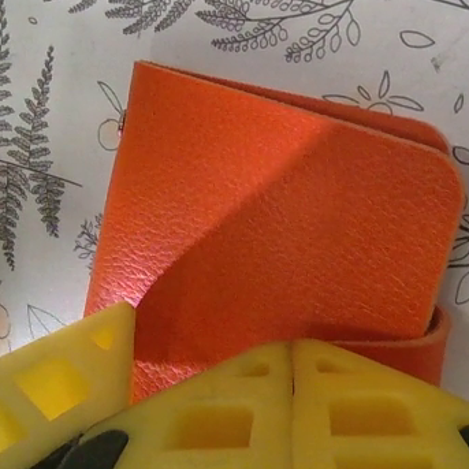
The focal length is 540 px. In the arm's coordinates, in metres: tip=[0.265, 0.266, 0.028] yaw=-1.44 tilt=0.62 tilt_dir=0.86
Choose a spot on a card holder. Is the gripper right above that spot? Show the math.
Card holder: at (282, 223)
Going straight down, the gripper lands at: (327, 341)
Gap right in the picture ≈ -0.003 m
Gap up in the picture ≈ 0.026 m
Picture right, in the arm's axes = (cos(yaw), sin(yaw)) = (cos(-1.44), sin(-1.44)) = (0.130, -0.991)
Picture up, in the arm's axes = (-sin(yaw), cos(yaw)) = (0.991, 0.130)
Move = gap right · picture right + gap up · picture up = -0.003 · (0.130, -0.991) + 0.026 · (0.991, 0.130) = (0.025, 0.006) m
Target = tip + move = (0.265, 0.266) + (0.025, 0.006) = (0.290, 0.272) m
Distance to move = √(0.025² + 0.006²) = 0.026 m
Lined up (within 0.02 m)? 0.026 ≥ 0.02, so no
